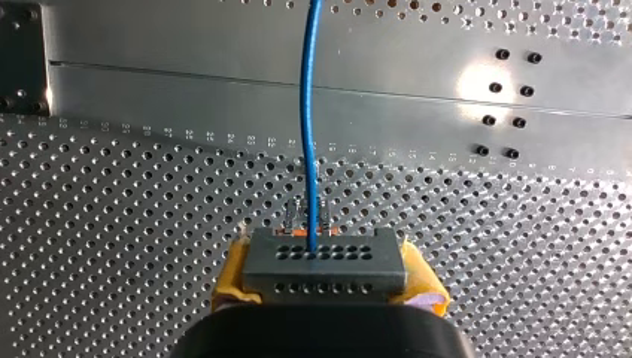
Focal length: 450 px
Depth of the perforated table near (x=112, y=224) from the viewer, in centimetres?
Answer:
46.1 cm
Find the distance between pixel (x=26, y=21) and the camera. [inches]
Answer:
15.6 in
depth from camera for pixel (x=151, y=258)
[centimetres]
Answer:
47.4 cm
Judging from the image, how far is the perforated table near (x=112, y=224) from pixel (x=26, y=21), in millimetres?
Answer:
201 mm
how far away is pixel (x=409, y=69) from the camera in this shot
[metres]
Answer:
0.419 m
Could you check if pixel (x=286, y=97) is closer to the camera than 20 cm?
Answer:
no
